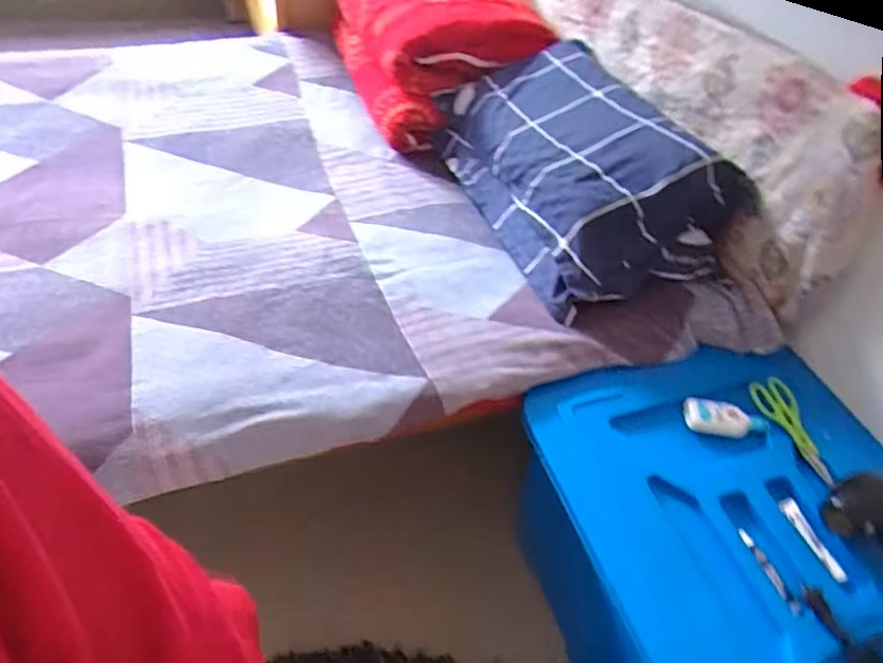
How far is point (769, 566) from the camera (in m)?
0.841
